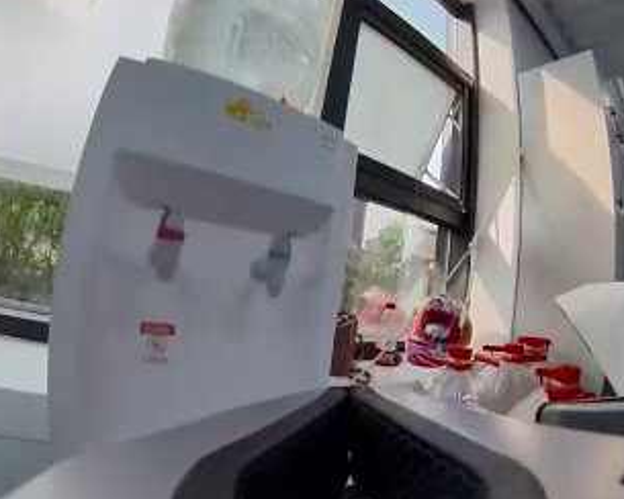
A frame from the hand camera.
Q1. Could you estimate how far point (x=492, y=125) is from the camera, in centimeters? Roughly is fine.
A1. 141 centimeters

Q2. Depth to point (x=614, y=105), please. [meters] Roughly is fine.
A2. 0.98 meters

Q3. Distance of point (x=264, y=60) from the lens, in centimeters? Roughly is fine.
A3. 37 centimeters

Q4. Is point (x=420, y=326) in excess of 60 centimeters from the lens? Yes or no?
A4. Yes

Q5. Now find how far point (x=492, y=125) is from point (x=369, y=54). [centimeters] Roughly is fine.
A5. 76 centimeters

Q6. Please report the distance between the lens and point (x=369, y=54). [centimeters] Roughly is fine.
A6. 121 centimeters

